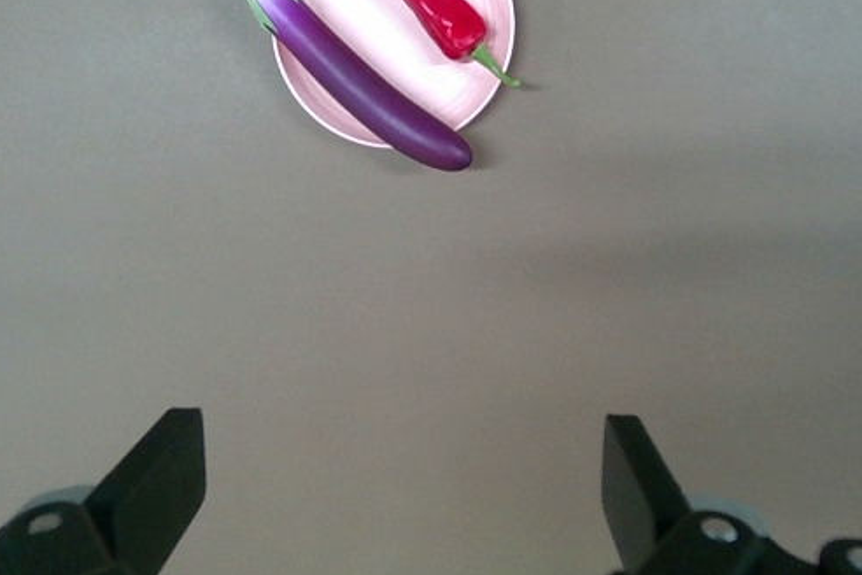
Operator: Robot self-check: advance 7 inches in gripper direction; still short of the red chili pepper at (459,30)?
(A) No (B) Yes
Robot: (B)
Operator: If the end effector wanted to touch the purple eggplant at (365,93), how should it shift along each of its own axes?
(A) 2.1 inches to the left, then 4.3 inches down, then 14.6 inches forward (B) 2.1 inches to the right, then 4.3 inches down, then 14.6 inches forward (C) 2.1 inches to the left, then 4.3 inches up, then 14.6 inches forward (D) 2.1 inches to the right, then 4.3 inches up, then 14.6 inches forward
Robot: (C)
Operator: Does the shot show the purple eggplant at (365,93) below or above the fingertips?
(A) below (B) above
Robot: (B)
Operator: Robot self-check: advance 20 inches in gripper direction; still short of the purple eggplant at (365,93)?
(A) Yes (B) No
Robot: (B)
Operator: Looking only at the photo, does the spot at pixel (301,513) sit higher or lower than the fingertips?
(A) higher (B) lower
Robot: (B)
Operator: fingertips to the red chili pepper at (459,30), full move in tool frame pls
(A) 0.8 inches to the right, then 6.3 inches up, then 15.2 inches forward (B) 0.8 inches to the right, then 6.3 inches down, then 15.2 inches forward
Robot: (A)
